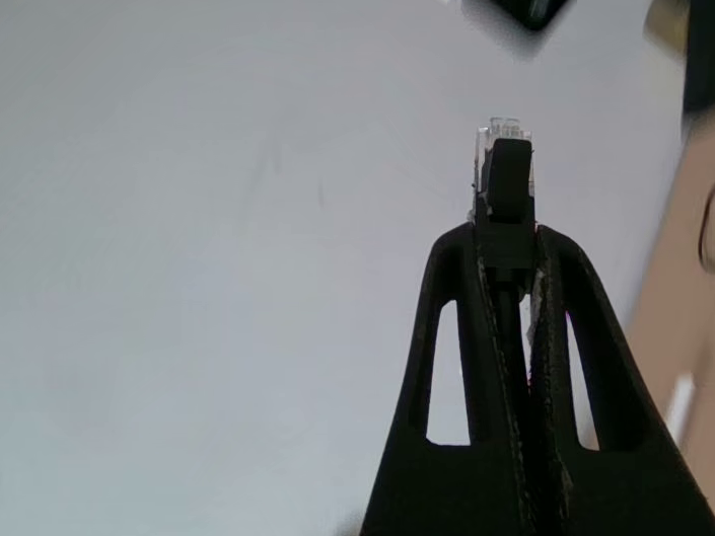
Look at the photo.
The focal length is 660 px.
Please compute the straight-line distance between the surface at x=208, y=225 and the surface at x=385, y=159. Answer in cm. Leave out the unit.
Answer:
16.5
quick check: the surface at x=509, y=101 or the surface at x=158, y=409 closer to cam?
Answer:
surface at x=158, y=409
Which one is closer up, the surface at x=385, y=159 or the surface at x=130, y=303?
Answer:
surface at x=130, y=303
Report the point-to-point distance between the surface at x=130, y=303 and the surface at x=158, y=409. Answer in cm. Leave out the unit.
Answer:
8.2
